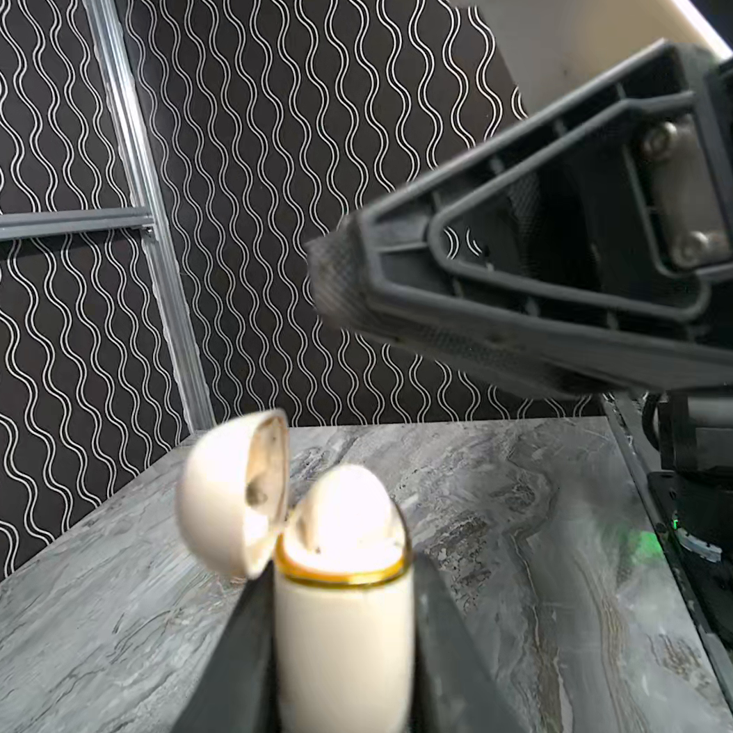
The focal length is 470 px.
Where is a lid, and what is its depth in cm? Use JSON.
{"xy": [234, 477], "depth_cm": 7.0}
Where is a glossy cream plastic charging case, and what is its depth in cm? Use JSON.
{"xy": [336, 546], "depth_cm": 7.0}
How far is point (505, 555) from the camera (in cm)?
44.5
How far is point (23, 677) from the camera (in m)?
0.413
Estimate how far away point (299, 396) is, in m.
0.880
